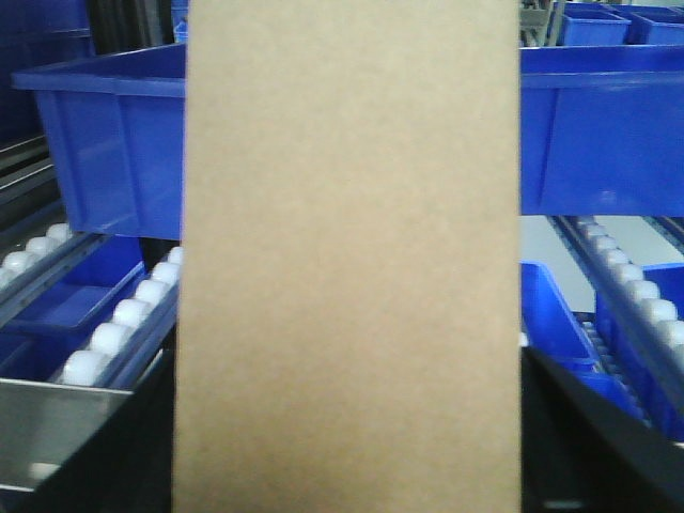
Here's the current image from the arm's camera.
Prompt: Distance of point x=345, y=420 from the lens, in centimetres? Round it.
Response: 8

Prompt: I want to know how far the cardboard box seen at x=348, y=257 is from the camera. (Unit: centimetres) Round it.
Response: 8

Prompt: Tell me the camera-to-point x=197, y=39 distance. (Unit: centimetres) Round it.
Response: 8

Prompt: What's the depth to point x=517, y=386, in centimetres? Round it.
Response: 8

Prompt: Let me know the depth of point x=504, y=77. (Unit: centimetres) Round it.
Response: 8

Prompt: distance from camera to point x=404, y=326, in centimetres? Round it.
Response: 8

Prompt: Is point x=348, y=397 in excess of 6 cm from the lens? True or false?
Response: True

